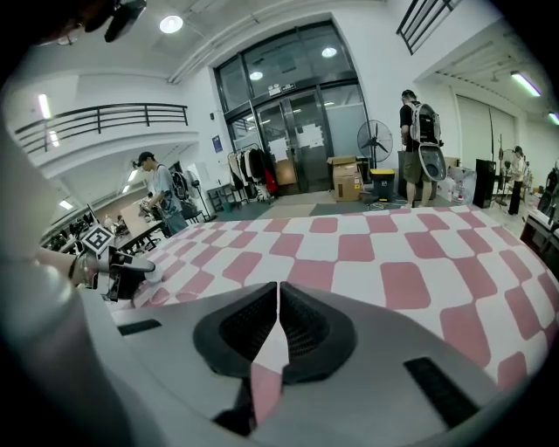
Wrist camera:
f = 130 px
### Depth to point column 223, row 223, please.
Approximately 0.54 m

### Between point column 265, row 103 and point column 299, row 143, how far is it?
Approximately 1.37 m

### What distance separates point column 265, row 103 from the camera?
Approximately 2.65 m

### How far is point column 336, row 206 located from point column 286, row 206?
Approximately 1.08 m

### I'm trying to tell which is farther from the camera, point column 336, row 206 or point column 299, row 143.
Point column 299, row 143

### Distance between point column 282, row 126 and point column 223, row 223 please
Approximately 3.23 m

